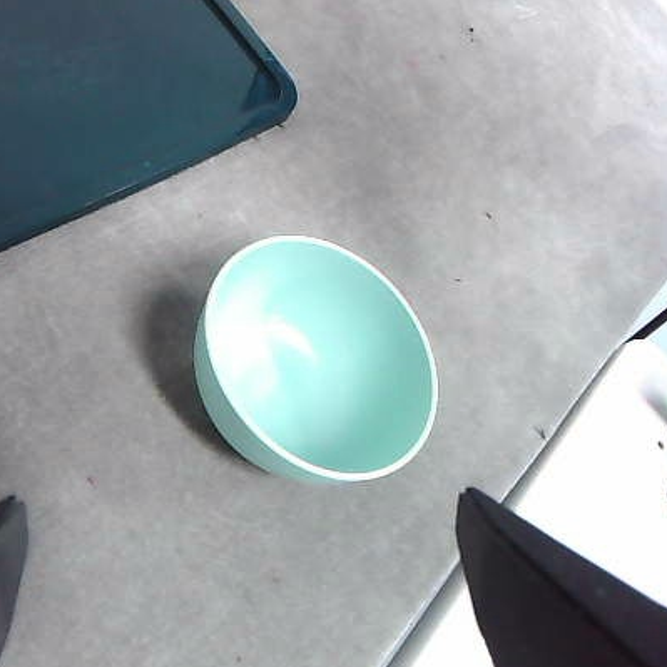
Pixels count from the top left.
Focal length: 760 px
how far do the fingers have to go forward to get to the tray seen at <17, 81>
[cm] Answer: about 31.2 centimeters
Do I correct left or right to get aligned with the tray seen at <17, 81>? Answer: left
